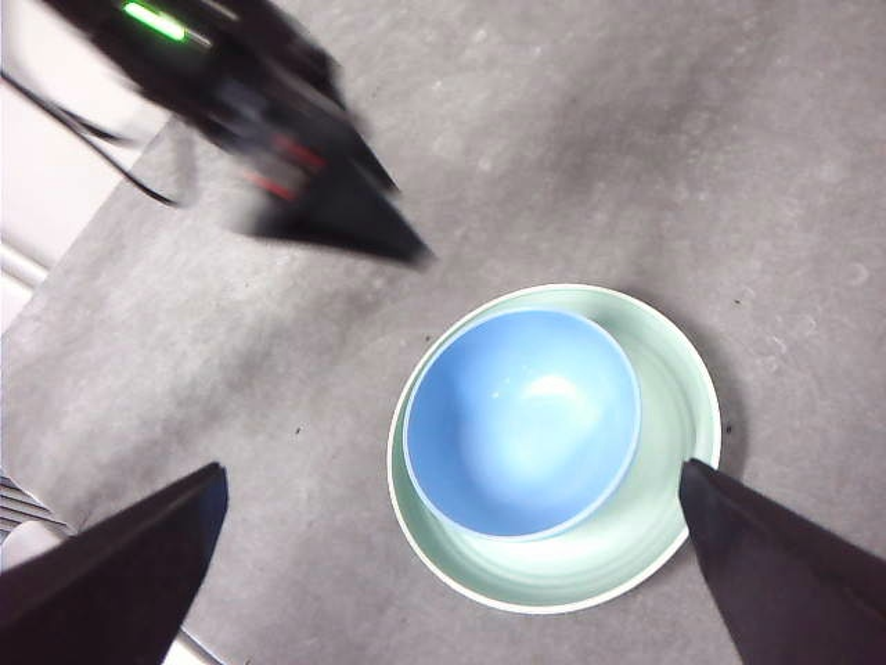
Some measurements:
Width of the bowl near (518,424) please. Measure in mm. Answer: Just about 131 millimeters.
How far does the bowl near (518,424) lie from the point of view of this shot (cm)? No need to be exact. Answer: Estimated at 39 centimeters.
